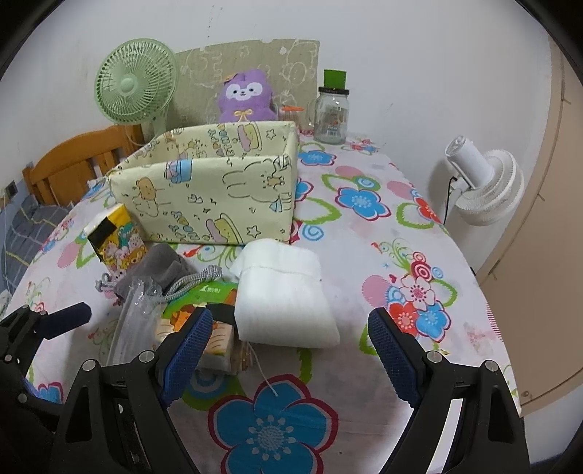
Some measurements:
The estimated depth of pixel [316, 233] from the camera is 25.0 cm.
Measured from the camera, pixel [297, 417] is 11.9 cm away.
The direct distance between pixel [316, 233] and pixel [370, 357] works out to 14.6 cm.
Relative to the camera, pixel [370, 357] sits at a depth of 14.9 cm.
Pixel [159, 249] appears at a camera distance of 16.5 cm.
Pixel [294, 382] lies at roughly 13.7 cm from the camera.
